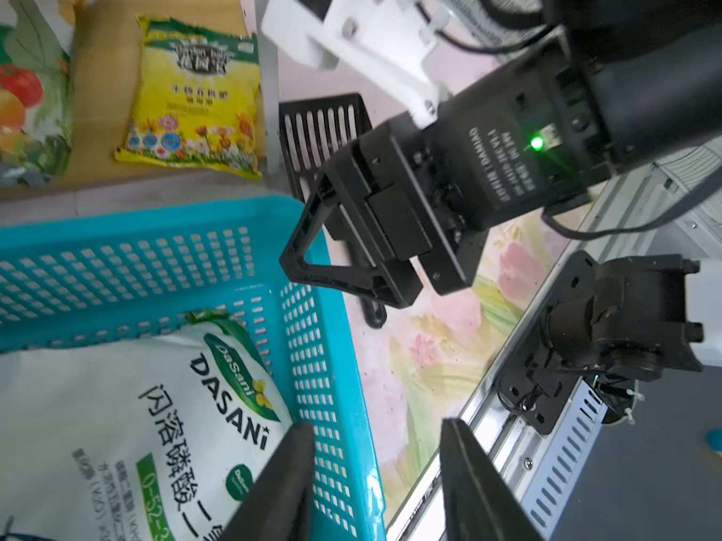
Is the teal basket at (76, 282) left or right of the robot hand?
left
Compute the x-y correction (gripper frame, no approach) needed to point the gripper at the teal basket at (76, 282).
It's 21.3 centimetres left and 5.3 centimetres down.
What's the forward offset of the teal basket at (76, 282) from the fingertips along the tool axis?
15.1 centimetres in the pointing direction.
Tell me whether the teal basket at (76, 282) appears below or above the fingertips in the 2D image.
The teal basket at (76, 282) appears above the fingertips in the 2D image.
